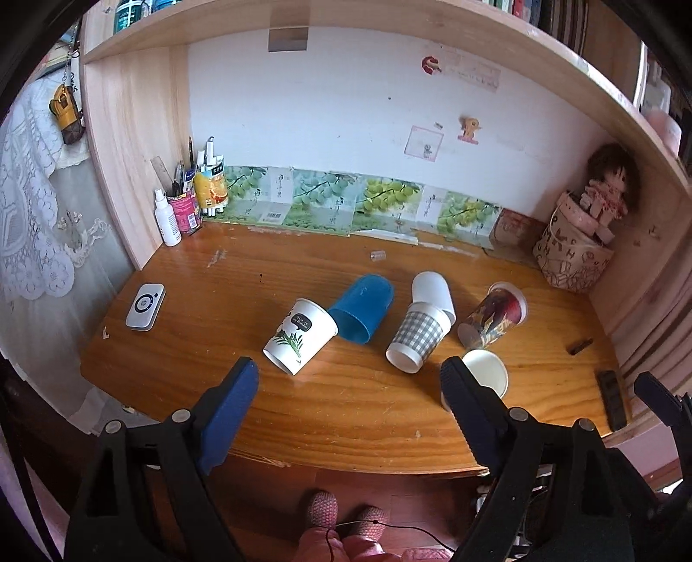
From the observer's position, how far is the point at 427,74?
372mm

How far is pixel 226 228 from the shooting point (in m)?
0.540

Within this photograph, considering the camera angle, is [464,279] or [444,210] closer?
[464,279]

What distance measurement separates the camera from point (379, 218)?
621 millimetres

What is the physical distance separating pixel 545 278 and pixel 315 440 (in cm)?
65.5

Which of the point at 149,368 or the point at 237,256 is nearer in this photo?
the point at 149,368

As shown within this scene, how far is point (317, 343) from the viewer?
1.087 ft

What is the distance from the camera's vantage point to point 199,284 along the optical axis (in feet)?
1.393

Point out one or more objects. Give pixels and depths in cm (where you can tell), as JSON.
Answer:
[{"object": "wooden desk", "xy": [302, 415], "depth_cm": 30.2}, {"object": "basket", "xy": [580, 235]}, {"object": "red patterned cup", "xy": [493, 314], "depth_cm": 36.3}, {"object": "blue plastic cup", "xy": [362, 308], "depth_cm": 35.8}, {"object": "grey checked cup", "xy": [416, 337], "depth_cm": 33.3}, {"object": "plain white cup", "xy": [432, 291], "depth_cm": 39.6}]

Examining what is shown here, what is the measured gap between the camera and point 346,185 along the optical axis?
58.0 cm

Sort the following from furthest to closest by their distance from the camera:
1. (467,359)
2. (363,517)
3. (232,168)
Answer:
(363,517), (232,168), (467,359)

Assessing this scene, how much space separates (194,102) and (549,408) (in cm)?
95.0

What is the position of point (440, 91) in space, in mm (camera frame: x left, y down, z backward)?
(-185, -391, -393)

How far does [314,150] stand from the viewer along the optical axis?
20.66 inches

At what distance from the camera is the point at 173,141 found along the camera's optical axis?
0.429m

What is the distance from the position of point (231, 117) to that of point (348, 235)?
0.389m

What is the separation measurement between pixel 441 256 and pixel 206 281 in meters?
0.476

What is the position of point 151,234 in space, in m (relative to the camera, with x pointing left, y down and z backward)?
(0.413, -0.115, -0.441)
